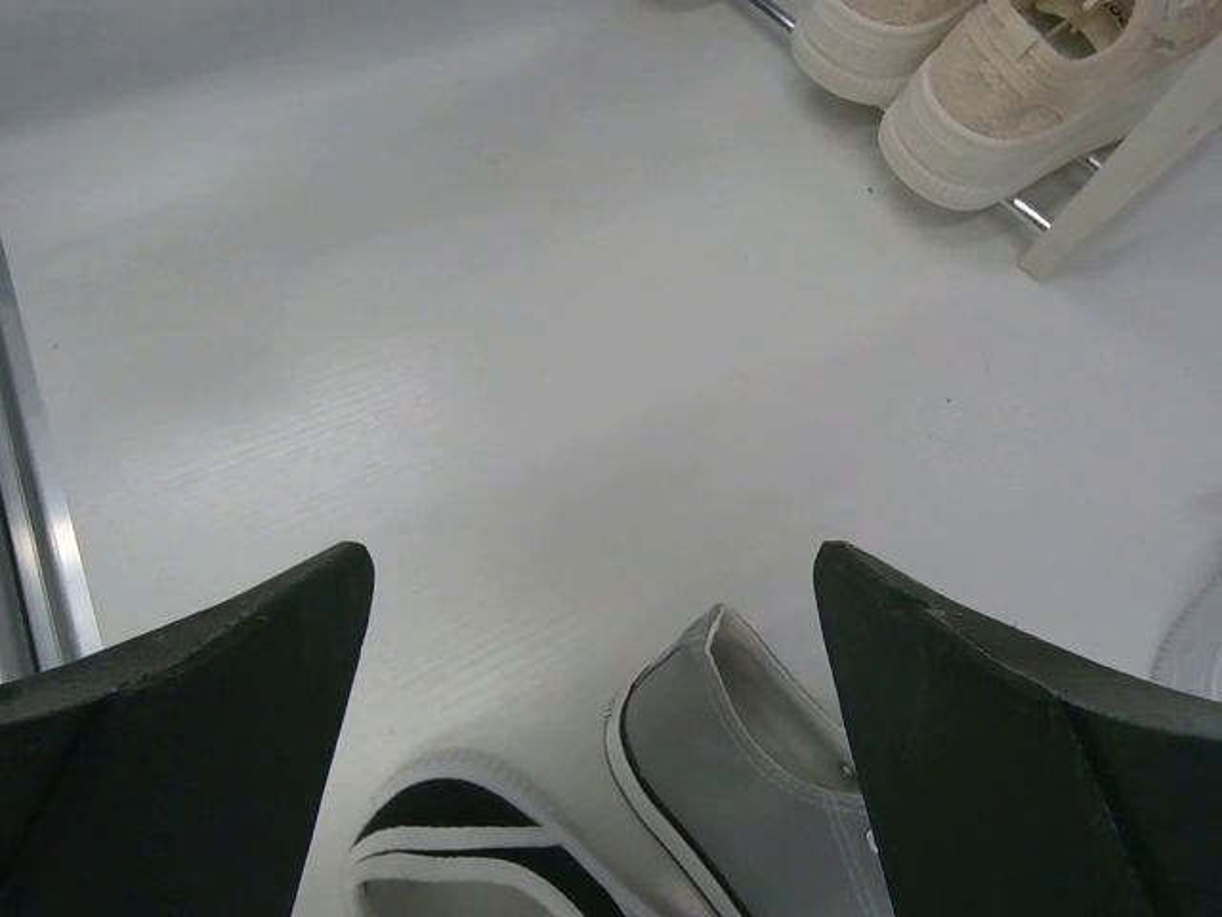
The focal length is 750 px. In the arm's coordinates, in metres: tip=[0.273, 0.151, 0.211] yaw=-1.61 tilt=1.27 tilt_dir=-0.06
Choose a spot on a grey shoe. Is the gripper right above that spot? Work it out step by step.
Grey shoe: at (732, 765)
Going straight down, the gripper lands at: (571, 684)
Offset right in the picture ~ 0.054 m
Offset up in the picture ~ -0.035 m
Picture right, in the arm's axes = (cos(yaw), sin(yaw)) = (cos(-1.61), sin(-1.61)) = (-0.039, -0.999)
Picture up, in the arm's axes = (-sin(yaw), cos(yaw)) = (0.999, -0.039)
Move = offset right * picture right + offset up * picture up = 0.054 * (-0.039, -0.999) + (-0.035) * (0.999, -0.039) = (-0.037, -0.053) m
New position = tip + move = (0.273, 0.151) + (-0.037, -0.053) = (0.236, 0.098) m
Distance to move = sqrt((-0.037)**2 + (-0.053)**2) = 0.065 m
Lined up (within 0.02 m)? 0.065 >= 0.02, so no
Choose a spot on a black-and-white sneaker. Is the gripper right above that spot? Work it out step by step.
Black-and-white sneaker: at (461, 839)
Going straight down, the gripper lands at: (571, 684)
Offset right in the picture ~ -0.037 m
Offset up in the picture ~ -0.057 m
Picture right, in the arm's axes = (cos(yaw), sin(yaw)) = (cos(-1.61), sin(-1.61)) = (-0.039, -0.999)
Picture up, in the arm's axes = (-sin(yaw), cos(yaw)) = (0.999, -0.039)
Move = offset right * picture right + offset up * picture up = -0.037 * (-0.039, -0.999) + (-0.057) * (0.999, -0.039) = (-0.056, 0.039) m
New position = tip + move = (0.273, 0.151) + (-0.056, 0.039) = (0.217, 0.190) m
Distance to move = sqrt((-0.056)**2 + 0.039**2) = 0.068 m
Lined up (within 0.02 m)? 0.068 >= 0.02, so no
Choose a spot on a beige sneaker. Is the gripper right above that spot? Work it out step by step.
Beige sneaker: at (1037, 85)
Going straight down, the gripper lands at: (571, 684)
Offset right in the picture ~ 0.203 m
Offset up in the picture ~ 0.250 m
Picture right, in the arm's axes = (cos(yaw), sin(yaw)) = (cos(-1.61), sin(-1.61)) = (-0.039, -0.999)
Picture up, in the arm's axes = (-sin(yaw), cos(yaw)) = (0.999, -0.039)
Move = offset right * picture right + offset up * picture up = 0.203 * (-0.039, -0.999) + 0.250 * (0.999, -0.039) = (0.242, -0.213) m
New position = tip + move = (0.273, 0.151) + (0.242, -0.213) = (0.515, -0.062) m
Distance to move = sqrt(0.242**2 + (-0.213)**2) = 0.322 m
Lined up (within 0.02 m)? 0.322 >= 0.02, so no
